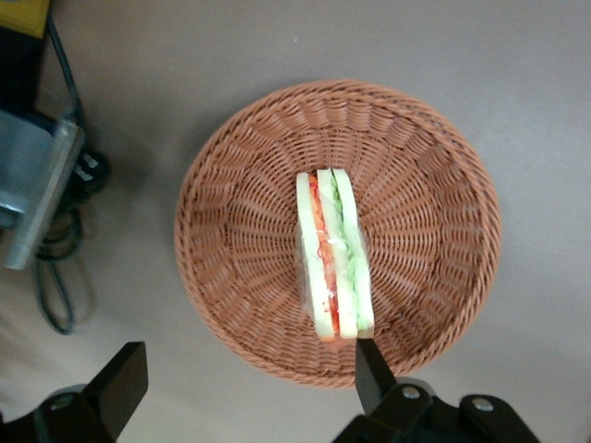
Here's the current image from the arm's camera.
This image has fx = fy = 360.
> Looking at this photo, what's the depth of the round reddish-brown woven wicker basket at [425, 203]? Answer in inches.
Its depth is about 13.6 inches.
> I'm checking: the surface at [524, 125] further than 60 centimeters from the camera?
no
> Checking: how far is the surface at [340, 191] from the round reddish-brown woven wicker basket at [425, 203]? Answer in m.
Roughly 0.091 meters.
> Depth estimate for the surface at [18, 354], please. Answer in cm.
Depth: 45.9 centimeters.
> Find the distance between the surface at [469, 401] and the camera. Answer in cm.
10.1 centimeters or so.
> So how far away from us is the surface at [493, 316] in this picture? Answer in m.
I'd estimate 0.385 meters.
